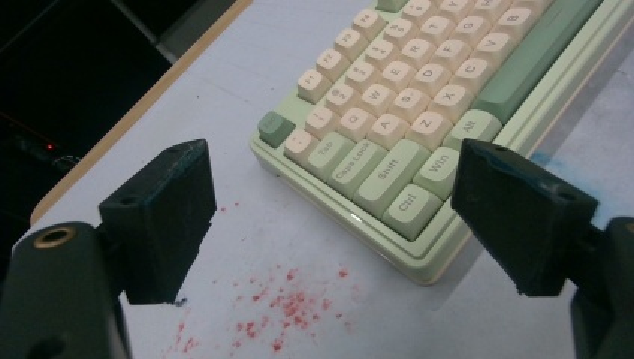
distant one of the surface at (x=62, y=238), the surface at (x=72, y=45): the surface at (x=72, y=45)
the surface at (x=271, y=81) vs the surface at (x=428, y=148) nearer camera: the surface at (x=428, y=148)
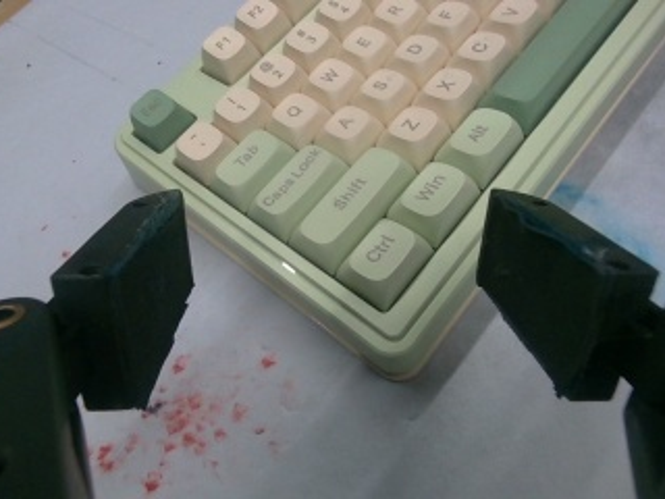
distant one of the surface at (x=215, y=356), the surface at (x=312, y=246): the surface at (x=215, y=356)
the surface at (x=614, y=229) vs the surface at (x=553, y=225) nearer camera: the surface at (x=553, y=225)
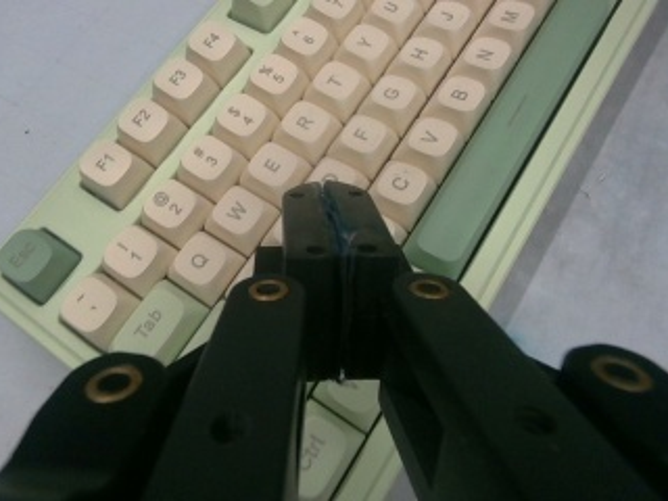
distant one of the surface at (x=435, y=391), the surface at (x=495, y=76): the surface at (x=495, y=76)
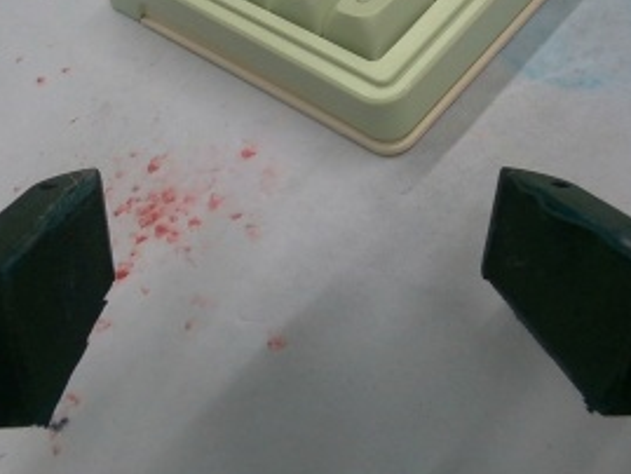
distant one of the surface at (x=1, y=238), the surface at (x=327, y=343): the surface at (x=327, y=343)
